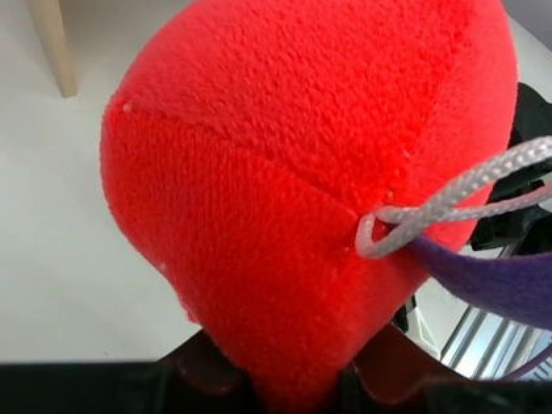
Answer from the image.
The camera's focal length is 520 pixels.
**Question:** Could you estimate how far pixel (321, 88) is from the camera? Reply in plain English.
**Answer:** It's roughly 8.5cm from the lens.

**Question:** how about pixel (47, 8), is it farther than 90cm from the camera
**Answer:** Nope

**Question:** quick q: pixel (267, 149) under 20cm from the cam?
**Answer:** Yep

**Question:** Tell me how far it is between pixel (157, 197) and pixel (170, 54). Reply in plain English.
**Answer:** Somewhere around 2.6cm.

**Question:** Give the depth of pixel (157, 197) relative to the camera. Reply in plain English.
**Answer:** Roughly 9.0cm from the viewpoint.

**Question:** How far away from the viewer does pixel (486, 40) sit? Reply in plain English.
**Answer:** Roughly 9.1cm.

**Question:** What's the range from the camera to pixel (170, 54)? Reply in plain English.
**Answer:** 9.3cm from the camera.

